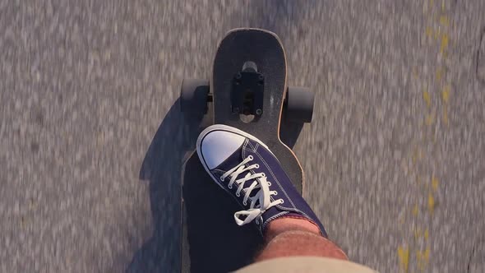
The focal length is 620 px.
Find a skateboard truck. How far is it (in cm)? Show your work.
Location: (247, 91)
Opposite edges: (246, 114), (250, 62)
Apparent size = √((250 - 246)² + (114 - 62)²) = 52 px
Real size ≈ 9.4 cm
Distance from the camera = focal length × real size / apparent size = 620 × 9.4 / 52 = 112.1 cm
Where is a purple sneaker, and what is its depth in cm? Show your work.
Location: (251, 177)
Opposite edges: (201, 132), (326, 236)
Apparent size = √((326 - 201)² + (236 - 132)²) = 163 px
Real size ≈ 29.0 cm
Distance from the camera = focal length × real size / apparent size = 620 × 29.0 / 163 = 110.3 cm
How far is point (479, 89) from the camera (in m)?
1.187
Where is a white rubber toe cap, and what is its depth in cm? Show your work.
Location: (218, 145)
Opposite edges: (200, 155), (242, 136)
Apparent size = √((242 - 200)² + (155 - 136)²) = 46 px
Real size ≈ 8.4 cm
Distance from the camera = focal length × real size / apparent size = 620 × 8.4 / 46 = 113.2 cm
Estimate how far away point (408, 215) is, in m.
1.167
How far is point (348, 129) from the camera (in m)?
1.167
